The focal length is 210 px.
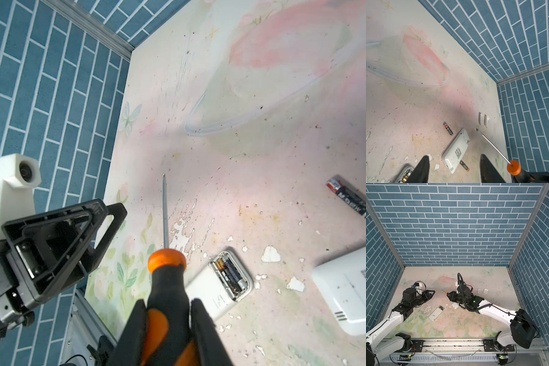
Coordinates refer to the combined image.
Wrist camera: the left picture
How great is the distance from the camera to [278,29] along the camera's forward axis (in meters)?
0.305

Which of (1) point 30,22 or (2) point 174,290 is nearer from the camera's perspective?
(2) point 174,290

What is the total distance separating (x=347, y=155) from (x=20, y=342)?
0.790m

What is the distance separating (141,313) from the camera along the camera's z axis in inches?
3.17

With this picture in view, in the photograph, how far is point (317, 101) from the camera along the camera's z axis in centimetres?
25.0

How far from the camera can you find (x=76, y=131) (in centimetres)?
59.3

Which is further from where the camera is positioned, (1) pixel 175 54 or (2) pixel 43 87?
(2) pixel 43 87

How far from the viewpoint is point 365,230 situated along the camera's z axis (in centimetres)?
19.8

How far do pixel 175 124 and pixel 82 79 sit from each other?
1.247 feet

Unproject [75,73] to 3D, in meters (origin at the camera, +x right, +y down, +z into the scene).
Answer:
(-0.315, -0.298, 0.590)

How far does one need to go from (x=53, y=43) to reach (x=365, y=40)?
659 millimetres

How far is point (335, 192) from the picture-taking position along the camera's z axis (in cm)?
21.3

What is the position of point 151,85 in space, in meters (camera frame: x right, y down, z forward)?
(-0.081, -0.229, 0.524)

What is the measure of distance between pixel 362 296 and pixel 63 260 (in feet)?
0.808

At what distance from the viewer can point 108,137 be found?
2.184 ft

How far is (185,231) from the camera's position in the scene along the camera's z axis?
1.129ft

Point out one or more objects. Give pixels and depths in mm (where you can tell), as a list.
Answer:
- orange-and-black screwdriver (164,279): 90 mm
- clear bowl (264,95)

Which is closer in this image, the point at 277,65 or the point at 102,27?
the point at 277,65
